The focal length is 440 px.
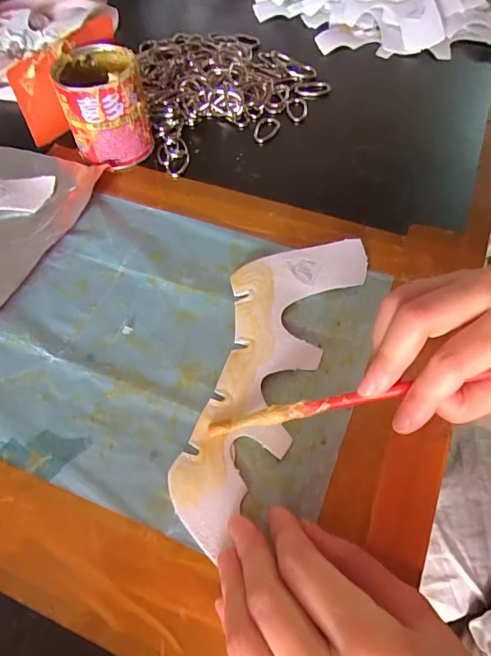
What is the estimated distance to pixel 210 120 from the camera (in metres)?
0.411

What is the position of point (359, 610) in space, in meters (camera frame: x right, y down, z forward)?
(0.041, 0.101, 0.157)

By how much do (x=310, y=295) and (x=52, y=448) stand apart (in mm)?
184

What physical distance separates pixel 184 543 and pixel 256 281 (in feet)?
0.538

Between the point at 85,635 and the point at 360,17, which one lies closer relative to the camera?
the point at 85,635

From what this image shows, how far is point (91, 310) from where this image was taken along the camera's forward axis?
0.298 m

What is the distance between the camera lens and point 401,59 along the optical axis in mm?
467

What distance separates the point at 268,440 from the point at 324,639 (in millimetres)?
100

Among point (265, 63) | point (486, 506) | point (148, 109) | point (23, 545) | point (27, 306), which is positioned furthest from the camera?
point (265, 63)

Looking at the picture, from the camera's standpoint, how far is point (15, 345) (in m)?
0.283

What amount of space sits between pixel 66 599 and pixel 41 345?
14.6 cm

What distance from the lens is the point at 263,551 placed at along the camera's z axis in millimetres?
195

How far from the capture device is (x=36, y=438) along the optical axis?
25.1 cm

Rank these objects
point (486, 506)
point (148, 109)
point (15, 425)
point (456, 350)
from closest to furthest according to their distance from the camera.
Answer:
point (456, 350) → point (15, 425) → point (486, 506) → point (148, 109)

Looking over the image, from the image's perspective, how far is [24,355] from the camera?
0.280 metres

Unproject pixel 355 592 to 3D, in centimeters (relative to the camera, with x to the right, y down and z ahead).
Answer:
(4.1, 9.9, 16.4)

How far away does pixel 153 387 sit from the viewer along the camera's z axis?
265 millimetres

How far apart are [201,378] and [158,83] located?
0.308 meters

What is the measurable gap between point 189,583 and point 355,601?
3.38 inches

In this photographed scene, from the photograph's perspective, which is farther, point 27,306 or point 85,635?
point 27,306

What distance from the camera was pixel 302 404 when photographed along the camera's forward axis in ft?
0.765

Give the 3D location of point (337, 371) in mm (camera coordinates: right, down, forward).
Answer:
(56, 27, 268)

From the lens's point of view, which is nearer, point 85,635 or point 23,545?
point 85,635
